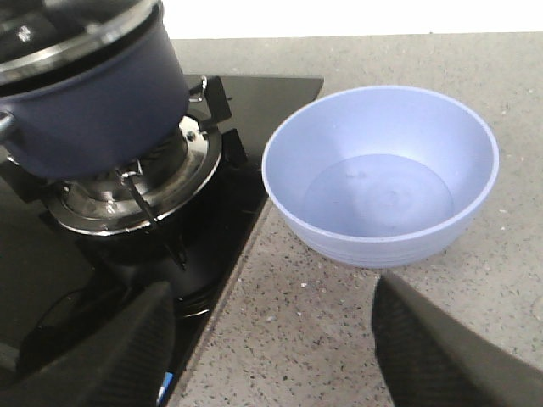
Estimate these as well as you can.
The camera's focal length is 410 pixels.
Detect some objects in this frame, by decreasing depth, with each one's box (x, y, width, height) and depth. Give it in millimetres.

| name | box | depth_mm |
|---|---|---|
| light blue bowl | [262, 86, 237, 182] | 322 |
| black gas stove | [0, 76, 322, 328] | 319 |
| dark blue pot | [0, 12, 189, 168] | 290 |

